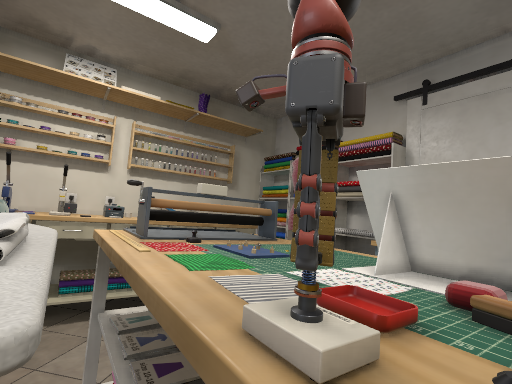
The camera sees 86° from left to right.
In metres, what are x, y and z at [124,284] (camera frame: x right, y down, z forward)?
(-1.209, 0.850, 2.522)

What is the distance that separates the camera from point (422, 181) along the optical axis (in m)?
0.630

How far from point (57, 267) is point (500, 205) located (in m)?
3.158

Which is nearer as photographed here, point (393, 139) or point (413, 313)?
point (413, 313)

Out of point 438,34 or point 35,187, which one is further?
point 35,187

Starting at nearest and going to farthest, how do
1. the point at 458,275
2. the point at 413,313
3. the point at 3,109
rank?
the point at 413,313, the point at 458,275, the point at 3,109

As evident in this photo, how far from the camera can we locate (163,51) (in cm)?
256.0

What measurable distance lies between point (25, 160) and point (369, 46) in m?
3.130

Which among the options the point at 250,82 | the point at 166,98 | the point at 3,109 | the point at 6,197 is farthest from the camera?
the point at 166,98

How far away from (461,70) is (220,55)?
2.031 metres

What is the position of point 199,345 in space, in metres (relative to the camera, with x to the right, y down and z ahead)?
(-0.057, 0.154, 0.276)

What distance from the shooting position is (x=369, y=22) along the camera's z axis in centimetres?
198.8

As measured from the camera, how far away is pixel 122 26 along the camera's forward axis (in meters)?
2.245

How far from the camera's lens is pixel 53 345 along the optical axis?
5.959 ft

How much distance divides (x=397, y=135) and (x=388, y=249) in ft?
6.799

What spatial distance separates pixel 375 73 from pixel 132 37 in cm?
225.5

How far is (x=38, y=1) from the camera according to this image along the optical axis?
80.04 inches

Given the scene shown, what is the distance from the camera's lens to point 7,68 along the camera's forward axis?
2296mm

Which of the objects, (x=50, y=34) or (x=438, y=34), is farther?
(x=50, y=34)

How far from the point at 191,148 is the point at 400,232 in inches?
115.69

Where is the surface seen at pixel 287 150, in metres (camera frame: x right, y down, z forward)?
(0.443, -0.583, 3.855)

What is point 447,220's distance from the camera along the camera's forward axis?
623mm

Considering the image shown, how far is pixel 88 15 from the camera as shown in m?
2.144
